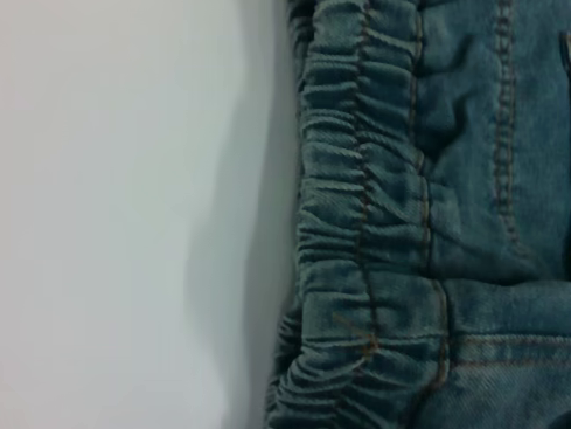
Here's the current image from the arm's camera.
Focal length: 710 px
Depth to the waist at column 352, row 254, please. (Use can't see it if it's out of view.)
It's 221 mm away.
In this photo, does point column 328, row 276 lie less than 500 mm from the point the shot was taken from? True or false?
true
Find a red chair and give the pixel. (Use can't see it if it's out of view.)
can't see it
